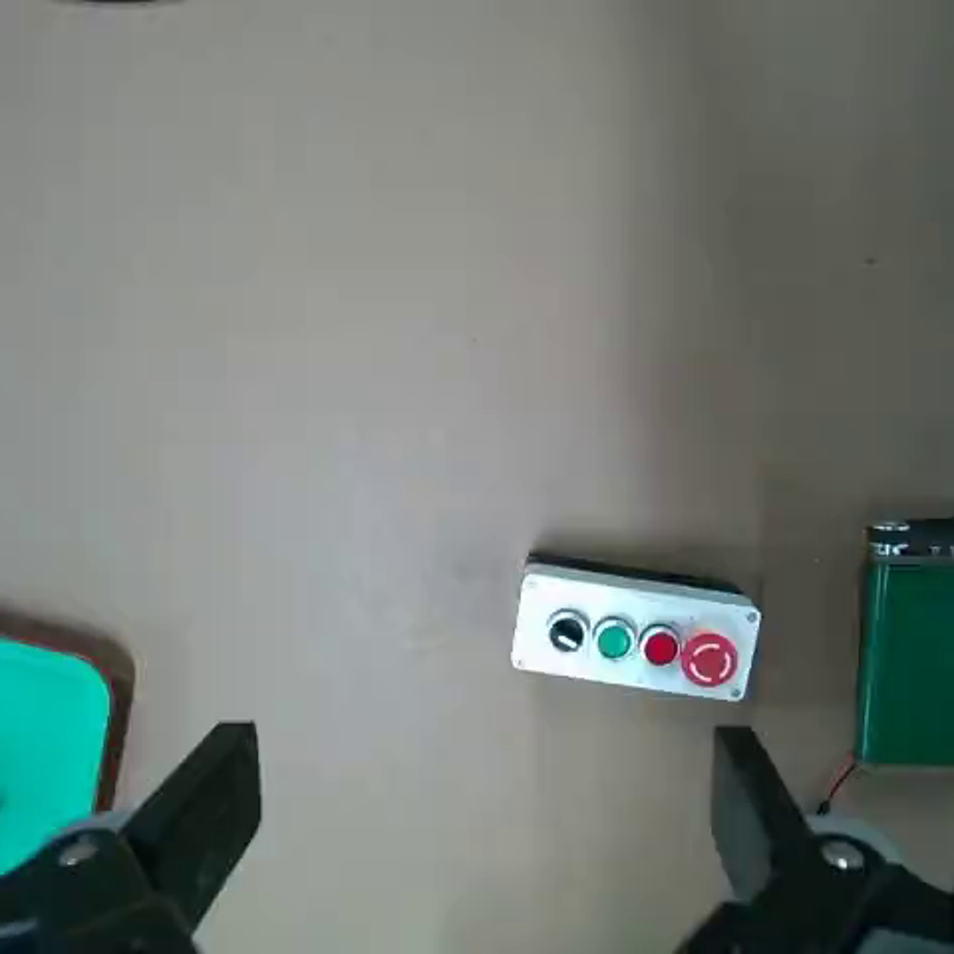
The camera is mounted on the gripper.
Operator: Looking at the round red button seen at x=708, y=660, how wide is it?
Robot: 3.7cm
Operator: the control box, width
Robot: 8.1cm
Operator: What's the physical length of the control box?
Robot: 16.9cm
